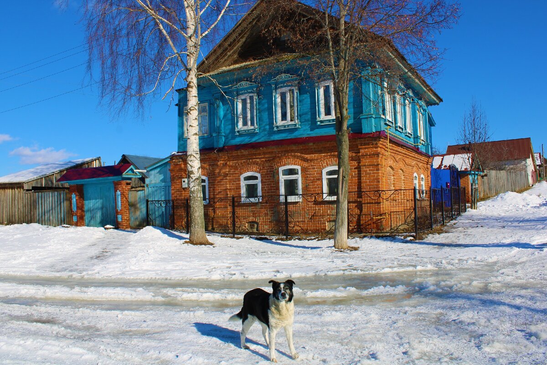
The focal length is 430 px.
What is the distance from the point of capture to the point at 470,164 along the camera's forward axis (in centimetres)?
2900

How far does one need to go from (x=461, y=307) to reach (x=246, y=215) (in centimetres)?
1255

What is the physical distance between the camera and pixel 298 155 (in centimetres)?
1686

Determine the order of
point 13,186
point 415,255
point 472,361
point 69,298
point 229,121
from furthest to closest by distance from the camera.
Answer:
point 13,186, point 229,121, point 415,255, point 69,298, point 472,361

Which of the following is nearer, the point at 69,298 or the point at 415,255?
the point at 69,298

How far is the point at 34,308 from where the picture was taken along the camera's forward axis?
21.6 feet

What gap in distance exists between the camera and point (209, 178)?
18812 mm

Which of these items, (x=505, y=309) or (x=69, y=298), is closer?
(x=505, y=309)

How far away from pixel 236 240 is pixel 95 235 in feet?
19.2

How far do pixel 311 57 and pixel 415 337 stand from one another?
37.3 feet

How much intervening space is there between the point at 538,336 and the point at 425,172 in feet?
60.0

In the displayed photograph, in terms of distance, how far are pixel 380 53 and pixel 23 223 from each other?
63.6 feet

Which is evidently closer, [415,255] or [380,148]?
[415,255]

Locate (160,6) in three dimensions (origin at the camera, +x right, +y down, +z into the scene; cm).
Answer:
(-365, -568, 1397)

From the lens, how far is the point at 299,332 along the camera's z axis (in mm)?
5074

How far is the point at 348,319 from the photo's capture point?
553 cm

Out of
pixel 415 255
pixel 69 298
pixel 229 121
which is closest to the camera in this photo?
pixel 69 298

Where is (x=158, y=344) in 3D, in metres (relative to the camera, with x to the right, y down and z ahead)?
(-1.25, 1.76, 4.69)

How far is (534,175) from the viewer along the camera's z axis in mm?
65188

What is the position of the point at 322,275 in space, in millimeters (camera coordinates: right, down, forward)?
(987, 1851, 8617)

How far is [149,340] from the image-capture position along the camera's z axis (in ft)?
15.9

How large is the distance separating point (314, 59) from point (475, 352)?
35.3 ft

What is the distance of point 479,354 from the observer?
4.21m
